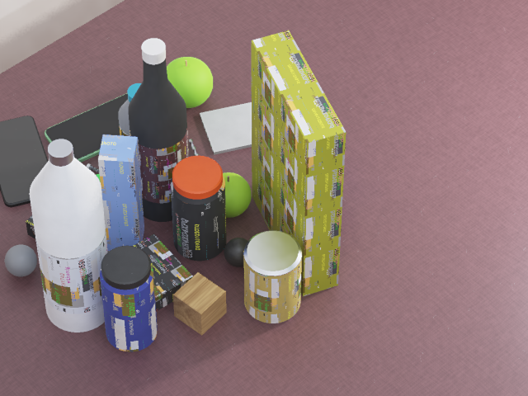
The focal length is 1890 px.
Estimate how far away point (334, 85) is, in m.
2.754
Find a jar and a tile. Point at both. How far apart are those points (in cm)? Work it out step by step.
Jar: at (129, 299), depth ≈ 235.4 cm
Tile: at (228, 128), depth ≈ 269.2 cm
Gap across the image ≈ 25.4 cm
Depth gap = 269.2 − 235.4 = 33.8 cm
Straight-line distance = √(gap across the image² + depth gap²) = √(25.4² + 33.8²) = 42.3 cm
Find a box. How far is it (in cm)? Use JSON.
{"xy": [121, 190], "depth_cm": 245.5}
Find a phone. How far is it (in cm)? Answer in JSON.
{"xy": [19, 159], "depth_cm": 265.0}
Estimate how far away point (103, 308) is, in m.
2.413
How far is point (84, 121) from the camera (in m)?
2.696
